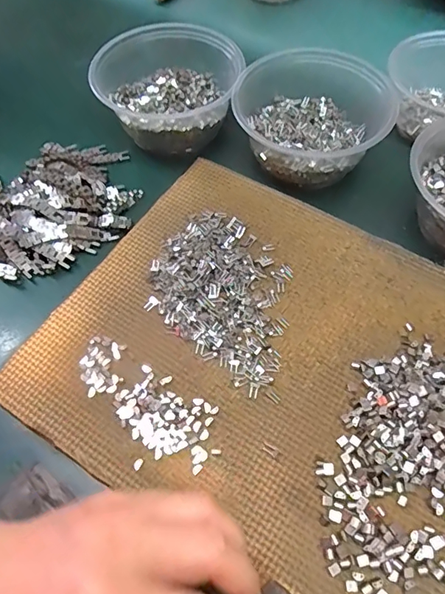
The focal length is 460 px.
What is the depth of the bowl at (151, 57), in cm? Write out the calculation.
Endpoints: (88, 68), (244, 68)
True size ≈ 14.6 cm
Apparent size = 244 − 88 = 156 px
Depth = focal length × true size ÷ apparent size = 460 × 14.6 ÷ 156 = 43.1 cm
